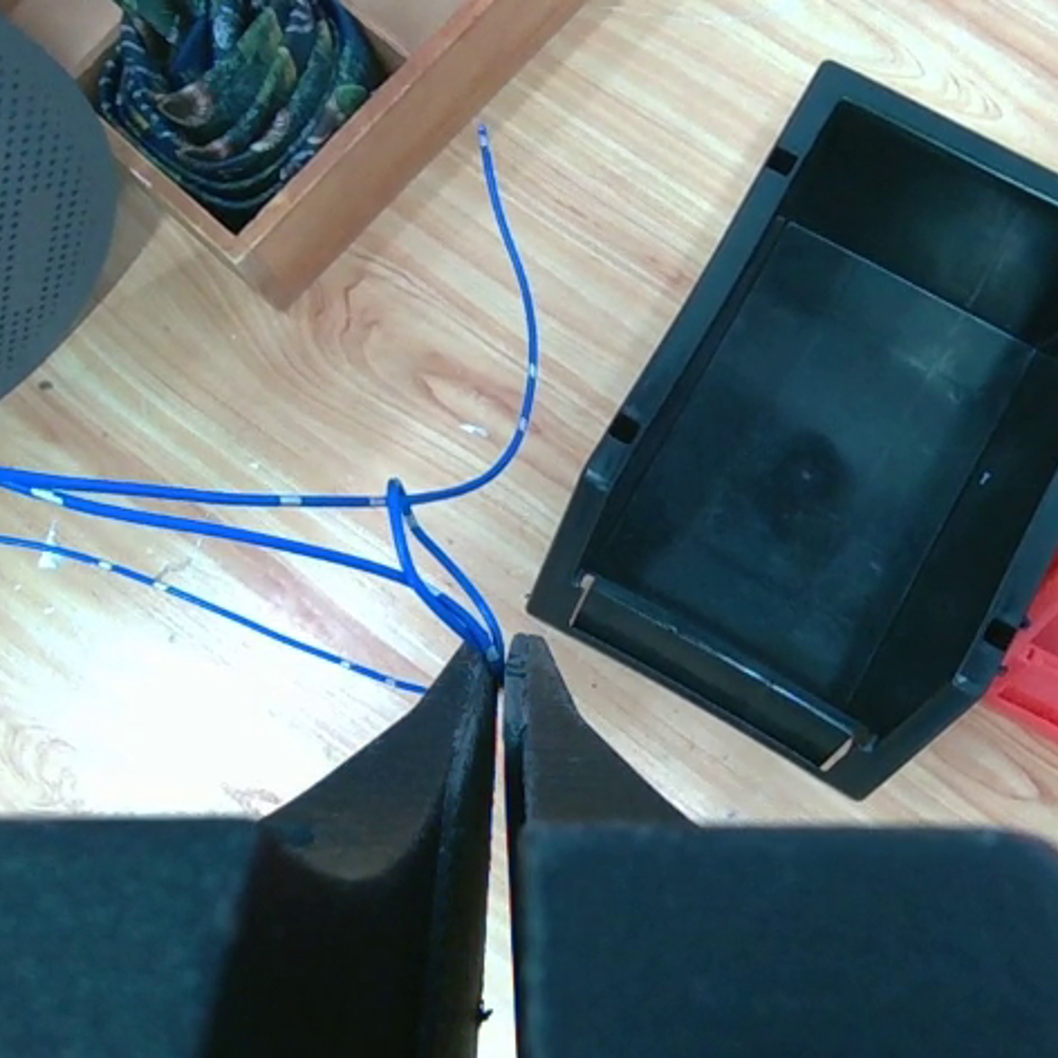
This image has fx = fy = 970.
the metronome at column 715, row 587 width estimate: not in frame
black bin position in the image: column 861, row 427
